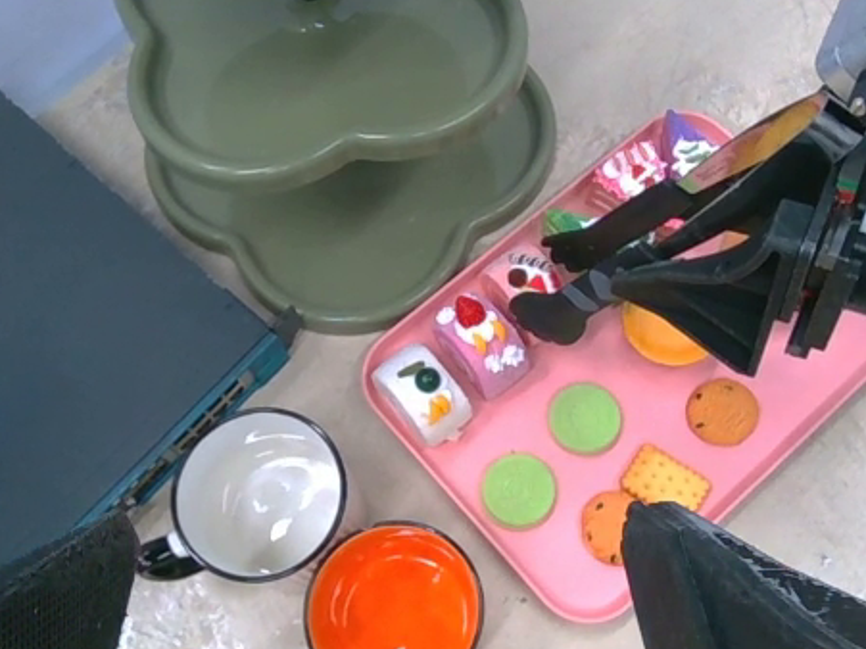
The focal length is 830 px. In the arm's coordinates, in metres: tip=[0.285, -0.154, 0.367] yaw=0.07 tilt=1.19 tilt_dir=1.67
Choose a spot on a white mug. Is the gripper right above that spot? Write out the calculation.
White mug: pixel (264, 504)
Spot straight below the gripper: (454, 630)
Offset right in the image ~ -0.096 m
Offset up in the image ~ 0.061 m
Image right, in the arm's axes = (cos(yaw), sin(yaw)) = (cos(0.07), sin(0.07)) = (0.998, 0.070)
Image up, in the arm's axes = (-sin(yaw), cos(yaw)) = (-0.070, 0.998)
Move = offset right * image right + offset up * image up = -0.096 * (0.998, 0.070) + 0.061 * (-0.070, 0.998) = (-0.100, 0.054) m
Target = tip + move = (0.285, -0.154) + (-0.100, 0.054) = (0.185, -0.100) m
Distance to move = sqrt((-0.100)**2 + 0.054**2) = 0.114 m
Lined up (within 0.02 m)? 0.114 >= 0.02, so no
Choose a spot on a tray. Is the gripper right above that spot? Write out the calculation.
Tray: pixel (799, 384)
Spot straight below the gripper: (454, 630)
Offset right in the image ~ 0.213 m
Offset up in the image ~ 0.150 m
Image right, in the arm's axes = (cos(yaw), sin(yaw)) = (cos(0.07), sin(0.07)) = (0.998, 0.070)
Image up, in the arm's axes = (-sin(yaw), cos(yaw)) = (-0.070, 0.998)
Move = offset right * image right + offset up * image up = 0.213 * (0.998, 0.070) + 0.150 * (-0.070, 0.998) = (0.202, 0.165) m
Target = tip + move = (0.285, -0.154) + (0.202, 0.165) = (0.487, 0.011) m
Distance to move = sqrt(0.202**2 + 0.165**2) = 0.261 m
Lined up (within 0.02 m)? 0.261 >= 0.02, so no
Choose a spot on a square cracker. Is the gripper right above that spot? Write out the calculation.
Square cracker: pixel (659, 480)
Spot straight below the gripper: (454, 630)
Offset right in the image ~ 0.121 m
Offset up in the image ~ 0.090 m
Image right, in the arm's axes = (cos(yaw), sin(yaw)) = (cos(0.07), sin(0.07)) = (0.998, 0.070)
Image up, in the arm's axes = (-sin(yaw), cos(yaw)) = (-0.070, 0.998)
Move = offset right * image right + offset up * image up = 0.121 * (0.998, 0.070) + 0.090 * (-0.070, 0.998) = (0.114, 0.098) m
Target = tip + move = (0.285, -0.154) + (0.114, 0.098) = (0.399, -0.056) m
Distance to move = sqrt(0.114**2 + 0.098**2) = 0.150 m
Lined up (within 0.02 m)? 0.150 >= 0.02, so no
